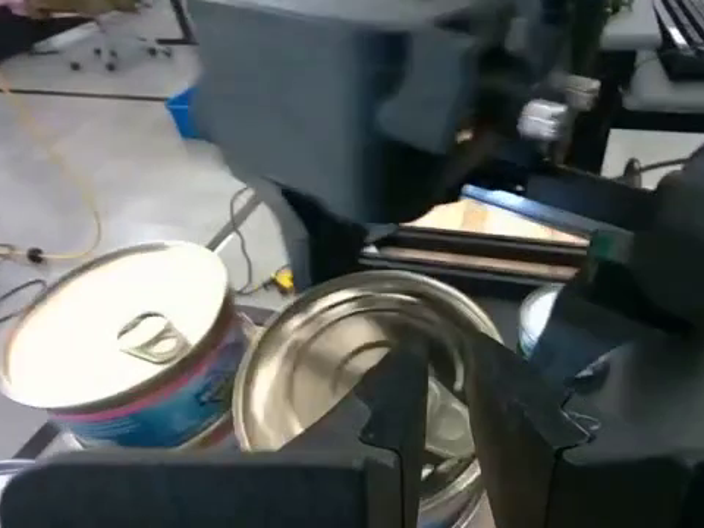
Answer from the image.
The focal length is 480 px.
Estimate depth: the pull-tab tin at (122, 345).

Approximately 18.6 centimeters

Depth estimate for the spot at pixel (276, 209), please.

Approximately 16.4 centimeters

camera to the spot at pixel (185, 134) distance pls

Approximately 295.1 centimeters

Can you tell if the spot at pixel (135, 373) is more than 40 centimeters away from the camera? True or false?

False

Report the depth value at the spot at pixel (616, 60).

Approximately 61.9 centimeters

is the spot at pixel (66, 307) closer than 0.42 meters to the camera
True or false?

True

